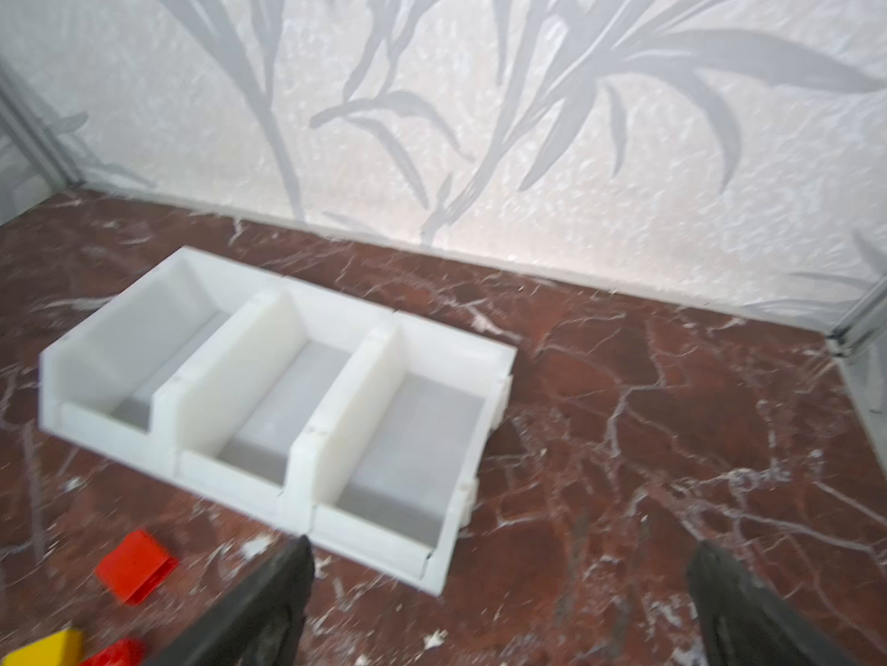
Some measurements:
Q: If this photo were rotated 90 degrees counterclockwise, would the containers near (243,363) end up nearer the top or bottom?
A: Bottom
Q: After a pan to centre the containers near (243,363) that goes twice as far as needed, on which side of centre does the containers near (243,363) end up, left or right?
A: Right
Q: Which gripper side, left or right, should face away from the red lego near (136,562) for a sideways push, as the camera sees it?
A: Right
